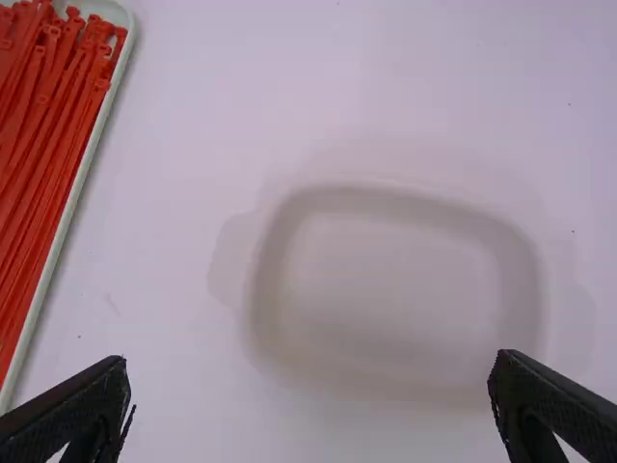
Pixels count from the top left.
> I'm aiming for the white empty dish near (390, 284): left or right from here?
right
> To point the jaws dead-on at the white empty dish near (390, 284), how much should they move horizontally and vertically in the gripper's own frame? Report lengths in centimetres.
5.7 right; 7.7 down
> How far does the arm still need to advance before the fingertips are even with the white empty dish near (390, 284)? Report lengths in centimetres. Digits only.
16.0
